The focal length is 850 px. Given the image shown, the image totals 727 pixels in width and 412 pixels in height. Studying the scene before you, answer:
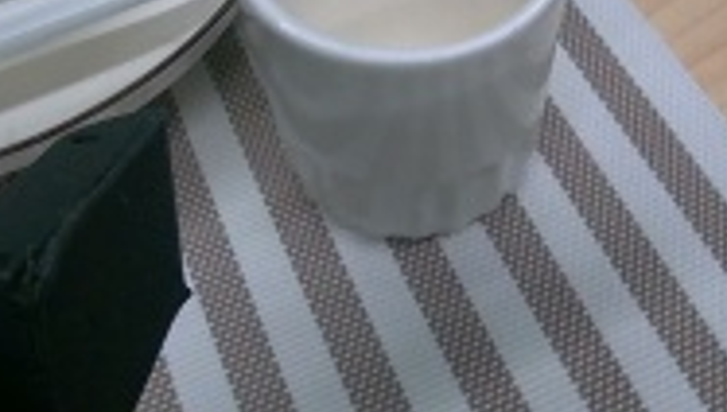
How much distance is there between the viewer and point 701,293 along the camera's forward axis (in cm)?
19.0

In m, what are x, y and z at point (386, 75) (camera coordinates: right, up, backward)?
(0.004, 0.023, -0.146)

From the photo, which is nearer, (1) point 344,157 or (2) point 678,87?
(1) point 344,157

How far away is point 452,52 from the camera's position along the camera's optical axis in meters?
0.14

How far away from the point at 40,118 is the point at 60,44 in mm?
21

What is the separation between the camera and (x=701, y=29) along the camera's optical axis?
0.23m

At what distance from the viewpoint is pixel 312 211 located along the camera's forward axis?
0.21 metres

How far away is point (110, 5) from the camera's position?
199mm

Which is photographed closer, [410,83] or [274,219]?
[410,83]

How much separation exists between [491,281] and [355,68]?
0.07 metres

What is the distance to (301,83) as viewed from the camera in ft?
0.51

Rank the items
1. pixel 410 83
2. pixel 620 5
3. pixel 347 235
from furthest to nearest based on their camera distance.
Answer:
pixel 620 5 > pixel 347 235 > pixel 410 83

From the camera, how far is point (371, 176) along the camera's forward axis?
0.18m

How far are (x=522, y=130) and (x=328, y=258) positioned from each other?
5.6 cm

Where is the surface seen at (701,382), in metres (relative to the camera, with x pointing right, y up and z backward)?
(0.074, -0.039, -0.180)

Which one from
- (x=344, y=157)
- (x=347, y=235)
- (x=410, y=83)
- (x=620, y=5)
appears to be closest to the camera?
(x=410, y=83)

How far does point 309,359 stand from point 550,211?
0.07 metres

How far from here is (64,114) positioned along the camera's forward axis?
0.22 m

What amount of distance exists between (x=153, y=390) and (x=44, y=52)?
0.310ft

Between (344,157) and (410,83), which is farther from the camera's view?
(344,157)

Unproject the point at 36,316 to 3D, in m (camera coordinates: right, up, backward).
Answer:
(-0.028, -0.010, -0.075)

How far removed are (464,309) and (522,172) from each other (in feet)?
0.12

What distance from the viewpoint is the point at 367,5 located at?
0.20 m
